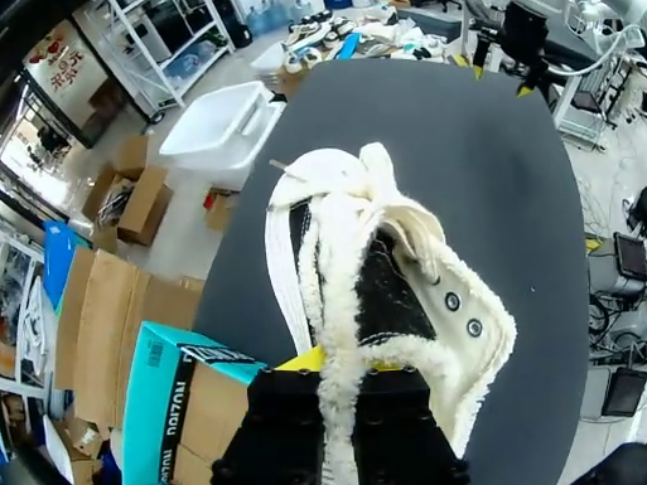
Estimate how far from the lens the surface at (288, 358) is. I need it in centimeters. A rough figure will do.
around 38 cm
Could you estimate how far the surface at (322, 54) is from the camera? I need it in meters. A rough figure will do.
around 1.16 m
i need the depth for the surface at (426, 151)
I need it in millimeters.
around 464 mm
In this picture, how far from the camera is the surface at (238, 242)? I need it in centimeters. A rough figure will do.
around 49 cm
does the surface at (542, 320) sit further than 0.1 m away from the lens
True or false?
true
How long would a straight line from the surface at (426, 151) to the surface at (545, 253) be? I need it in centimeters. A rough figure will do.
around 29 cm
